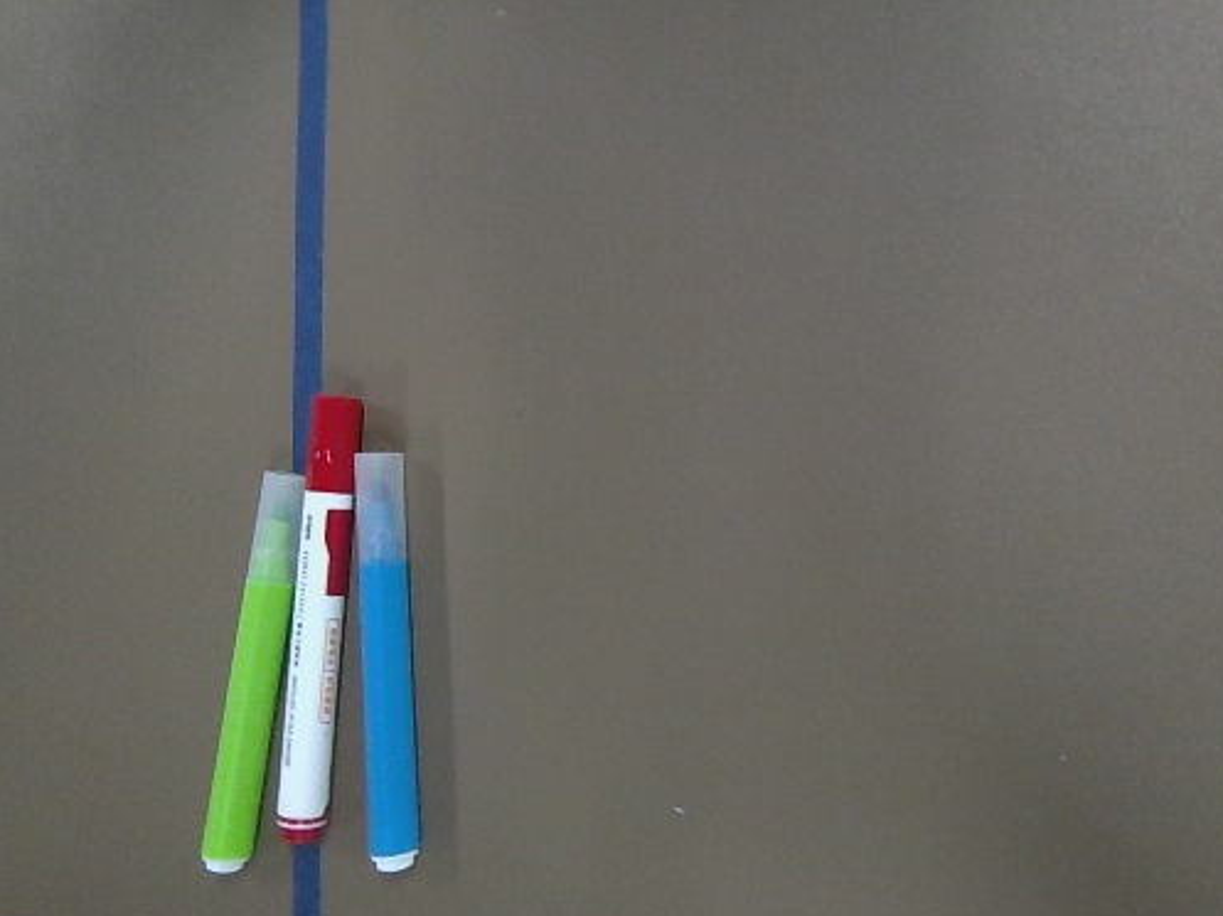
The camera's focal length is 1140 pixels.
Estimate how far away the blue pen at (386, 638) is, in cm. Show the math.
True span ≈ 13.1 cm
Edges: (379, 453), (396, 869)
Span in pixels = √((396 − 379)² + (869 − 453)²) = 416 px
Distance from the camera = focal length × true span / span in pixels = 1140 × 13.1 / 416 = 35.9 cm
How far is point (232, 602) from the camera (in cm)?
38.2
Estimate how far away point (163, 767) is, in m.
0.388
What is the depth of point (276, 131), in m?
0.376
